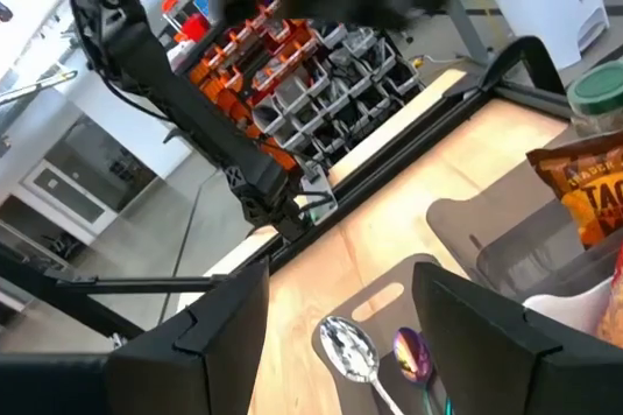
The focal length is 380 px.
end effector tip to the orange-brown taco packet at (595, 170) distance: 23 centimetres.
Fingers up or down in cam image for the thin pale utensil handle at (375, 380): Down.
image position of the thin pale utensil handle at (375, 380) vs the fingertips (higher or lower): Lower.
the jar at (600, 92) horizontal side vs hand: Right.
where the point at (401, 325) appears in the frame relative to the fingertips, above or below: Below.
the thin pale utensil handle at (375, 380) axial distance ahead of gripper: 16 centimetres.
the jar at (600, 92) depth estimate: 27 centimetres.
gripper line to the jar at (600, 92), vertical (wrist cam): Up by 4 centimetres.
